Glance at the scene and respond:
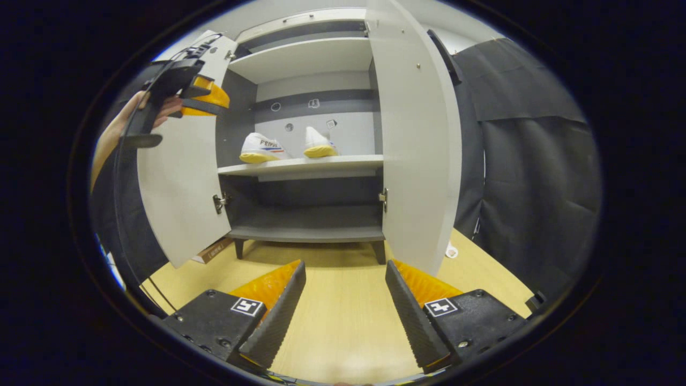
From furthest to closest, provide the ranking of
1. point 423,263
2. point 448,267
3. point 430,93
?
point 448,267
point 423,263
point 430,93

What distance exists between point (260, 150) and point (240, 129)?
0.922ft

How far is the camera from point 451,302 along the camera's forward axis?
0.062 metres

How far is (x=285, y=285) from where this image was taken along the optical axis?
101mm

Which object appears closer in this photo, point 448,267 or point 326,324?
point 326,324

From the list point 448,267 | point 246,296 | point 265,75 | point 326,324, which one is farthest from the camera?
point 265,75

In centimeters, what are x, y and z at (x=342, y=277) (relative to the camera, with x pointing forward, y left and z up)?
(38.3, 0.6, -22.8)

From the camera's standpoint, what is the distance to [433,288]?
8.7 centimetres

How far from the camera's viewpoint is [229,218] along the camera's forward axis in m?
0.415

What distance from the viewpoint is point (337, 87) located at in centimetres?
56.0

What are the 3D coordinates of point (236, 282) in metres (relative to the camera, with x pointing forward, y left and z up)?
(0.337, 0.290, -0.260)

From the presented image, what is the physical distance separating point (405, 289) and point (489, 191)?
1091mm

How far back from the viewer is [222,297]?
0.203 feet

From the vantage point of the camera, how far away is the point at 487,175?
76.3 cm

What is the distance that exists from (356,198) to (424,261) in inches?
18.42

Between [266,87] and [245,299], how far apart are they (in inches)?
33.23

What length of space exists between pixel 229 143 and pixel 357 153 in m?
0.467

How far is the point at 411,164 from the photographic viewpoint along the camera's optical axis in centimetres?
20.9

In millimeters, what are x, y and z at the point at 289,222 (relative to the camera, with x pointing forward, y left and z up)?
(466, 157, -83)

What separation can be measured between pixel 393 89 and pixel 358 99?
41.6cm

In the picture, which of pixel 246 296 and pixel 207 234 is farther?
pixel 207 234

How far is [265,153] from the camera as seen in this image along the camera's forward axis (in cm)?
37.2

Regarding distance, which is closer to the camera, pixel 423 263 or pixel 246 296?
pixel 246 296
